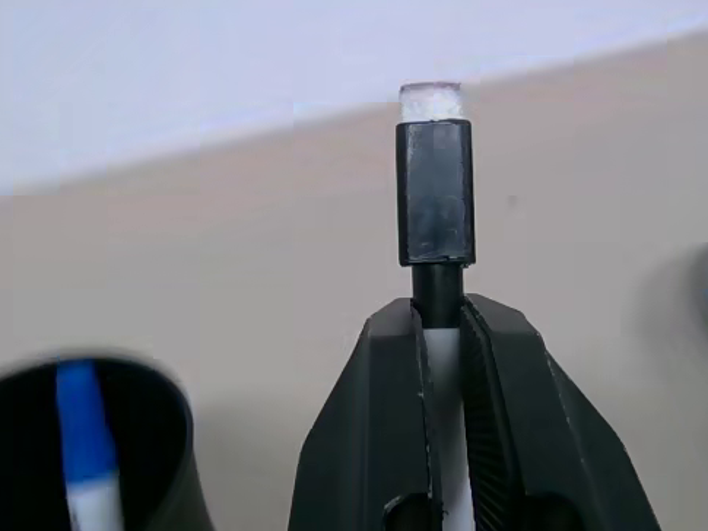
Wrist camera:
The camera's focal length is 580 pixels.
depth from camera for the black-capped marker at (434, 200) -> The camera is 9.9 cm from the black-capped marker at (434, 200).
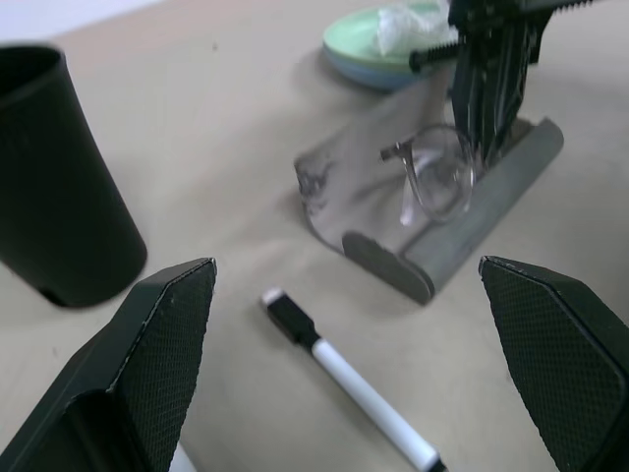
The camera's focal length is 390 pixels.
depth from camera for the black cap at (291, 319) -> The camera is 17.9 cm from the black cap at (291, 319).
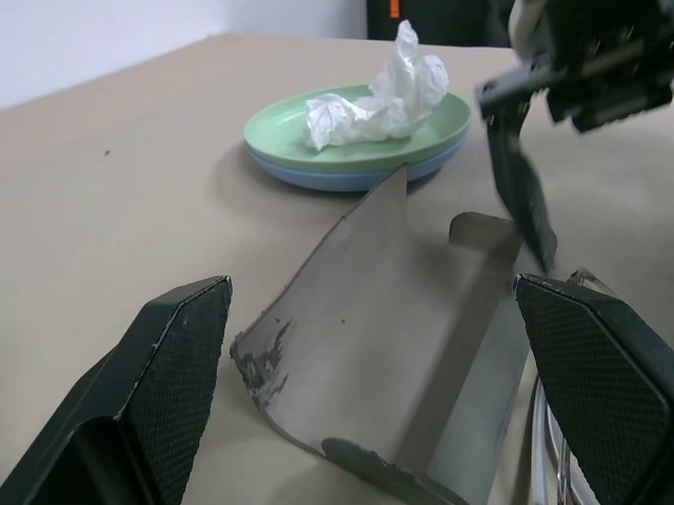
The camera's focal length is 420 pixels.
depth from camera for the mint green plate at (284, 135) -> The camera is 35.0 cm from the mint green plate at (284, 135).
